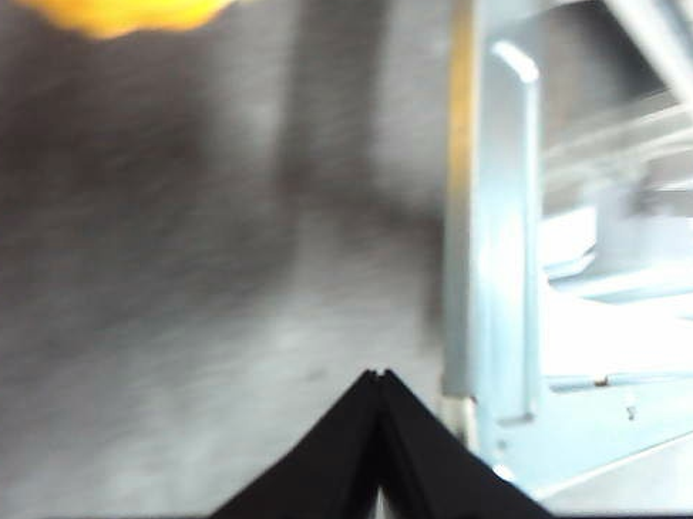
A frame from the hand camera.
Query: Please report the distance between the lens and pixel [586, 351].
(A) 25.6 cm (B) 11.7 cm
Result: A
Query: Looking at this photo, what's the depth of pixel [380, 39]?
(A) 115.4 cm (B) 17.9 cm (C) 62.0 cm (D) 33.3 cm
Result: B
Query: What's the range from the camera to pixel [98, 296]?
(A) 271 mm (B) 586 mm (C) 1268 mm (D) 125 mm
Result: D
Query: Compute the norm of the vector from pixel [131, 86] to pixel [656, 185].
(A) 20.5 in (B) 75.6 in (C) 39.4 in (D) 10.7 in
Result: D
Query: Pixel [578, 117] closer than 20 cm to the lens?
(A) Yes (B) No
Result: B
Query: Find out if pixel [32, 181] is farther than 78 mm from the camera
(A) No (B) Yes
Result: B
